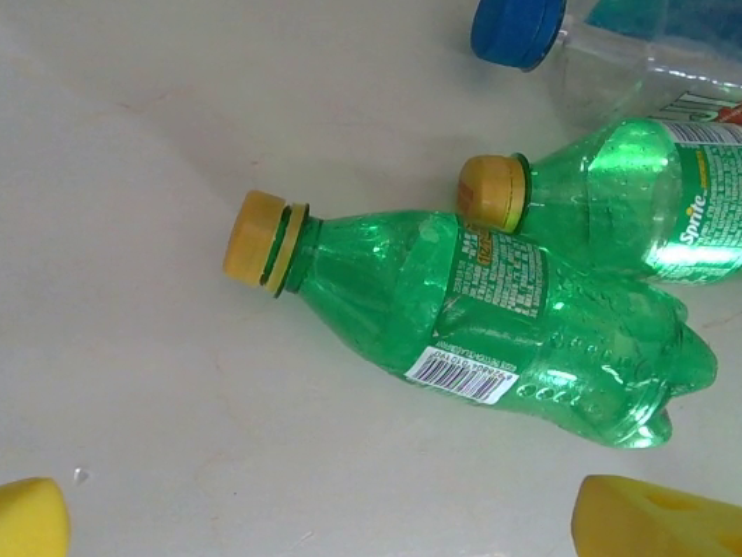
Operator: Relative distance to fingertips: is the blue cap at 520,14 or the yellow cap at 492,179 closer?
a. the blue cap
b. the yellow cap
Robot: b. the yellow cap
Operator: What direction, left or right, puts the gripper in line with the green bottle at 466,312?
a. right
b. left
Robot: a. right
Operator: how far is the green bottle at 466,312 in front of gripper along the direction its pointing
a. 7 cm
b. 13 cm
Robot: a. 7 cm
